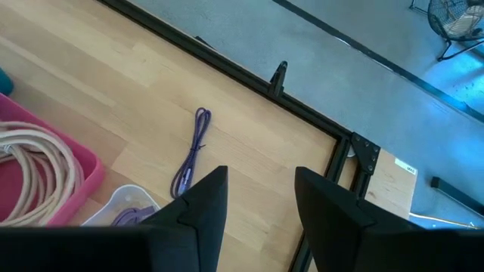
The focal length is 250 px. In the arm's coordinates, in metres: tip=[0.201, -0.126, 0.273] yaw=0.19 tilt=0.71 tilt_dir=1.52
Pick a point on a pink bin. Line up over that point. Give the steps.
Pink bin: at (13, 112)
Going straight down, the gripper lands at: (210, 206)
Offset right in the picture ≈ -0.266 m
Offset up in the picture ≈ 0.111 m
Picture right, in the arm's axes = (cos(yaw), sin(yaw)) = (cos(0.19), sin(0.19)) = (0.982, 0.189)
Picture up, in the arm's axes = (-sin(yaw), cos(yaw)) = (-0.189, 0.982)
Move = offset right × picture right + offset up × picture up = -0.266 × (0.982, 0.189) + 0.111 × (-0.189, 0.982) = (-0.282, 0.059) m
Target = tip + move = (0.201, -0.126) + (-0.282, 0.059) = (-0.081, -0.067) m
Distance to move = √((-0.282)² + 0.059²) = 0.288 m
Lined up to begin with (within 0.02 m)? 0.288 ≥ 0.02, so no
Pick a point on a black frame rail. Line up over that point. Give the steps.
Black frame rail: at (269, 90)
Going straight down, the gripper lands at: (210, 206)
Offset right in the picture ≈ 0.097 m
Offset up in the picture ≈ 0.203 m
Picture right, in the arm's axes = (cos(yaw), sin(yaw)) = (cos(0.19), sin(0.19)) = (0.982, 0.189)
Picture up, in the arm's axes = (-sin(yaw), cos(yaw)) = (-0.189, 0.982)
Move = offset right × picture right + offset up × picture up = 0.097 × (0.982, 0.189) + 0.203 × (-0.189, 0.982) = (0.057, 0.218) m
Target = tip + move = (0.201, -0.126) + (0.057, 0.218) = (0.258, 0.092) m
Distance to move = √(0.057² + 0.218²) = 0.225 m
Lined up to begin with (within 0.02 m)? 0.225 ≥ 0.02, so no
